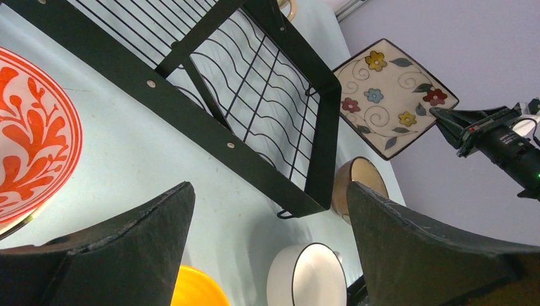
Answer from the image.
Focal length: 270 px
Given the gripper's current pointing direction, how far ahead of the fingertips is the white two-handled bowl at pixel column 306, row 283 in centimetres?
1.7 cm
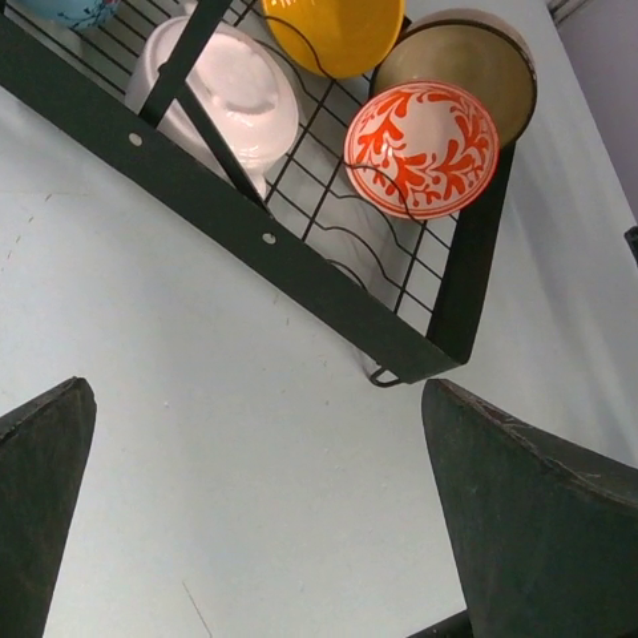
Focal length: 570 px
Given the gripper's current pointing direction, how far ahead of the fingertips is the tan bowl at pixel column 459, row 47 in centimetres?
34.7 cm
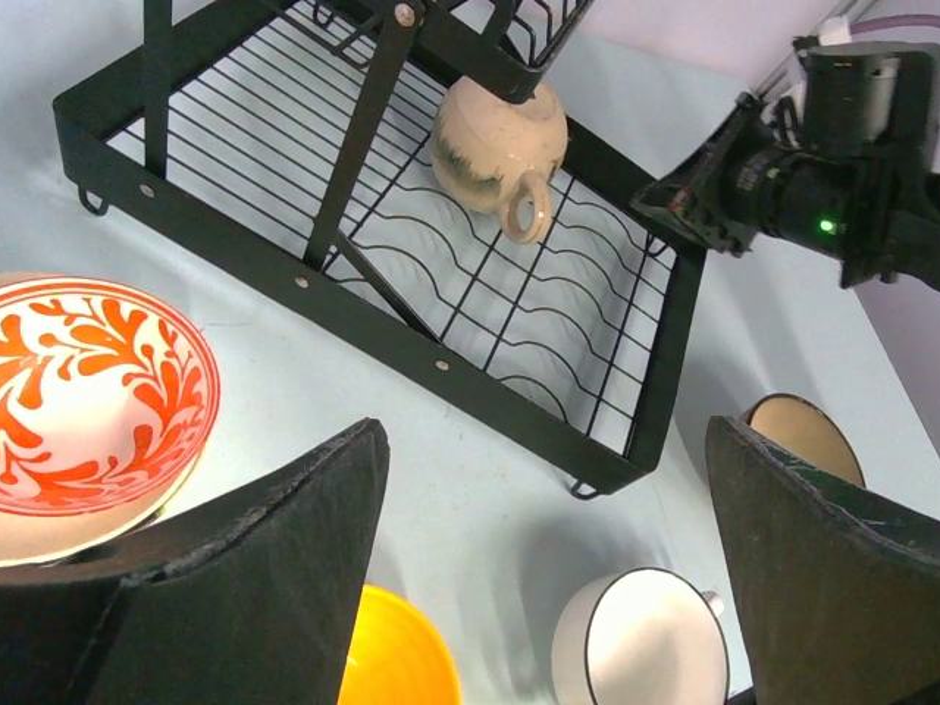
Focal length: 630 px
Given the gripper's current pointing direction, how far ahead of the fingertips is the tan bowl at pixel column 782, row 417 in centimetres?
21.5 cm
